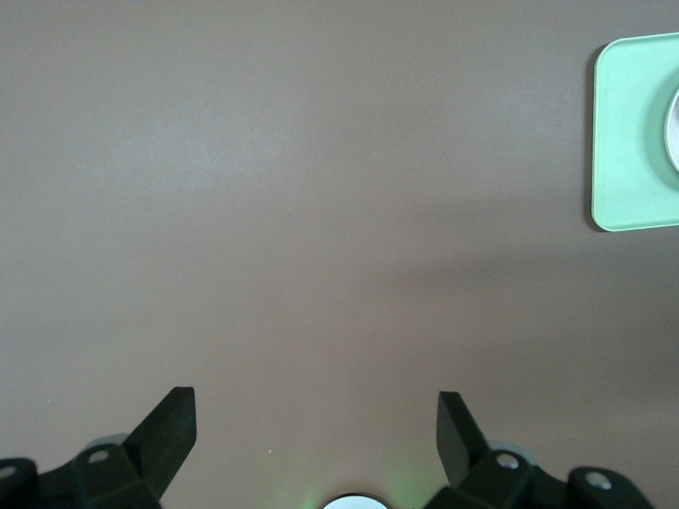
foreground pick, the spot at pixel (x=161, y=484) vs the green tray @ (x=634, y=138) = spot at pixel (x=161, y=484)
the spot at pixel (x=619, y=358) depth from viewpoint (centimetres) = 65.7
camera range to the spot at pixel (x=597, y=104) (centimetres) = 57.9
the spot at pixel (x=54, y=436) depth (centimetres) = 67.6
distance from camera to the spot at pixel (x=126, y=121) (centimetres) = 57.9
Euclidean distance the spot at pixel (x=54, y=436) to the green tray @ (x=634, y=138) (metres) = 1.019
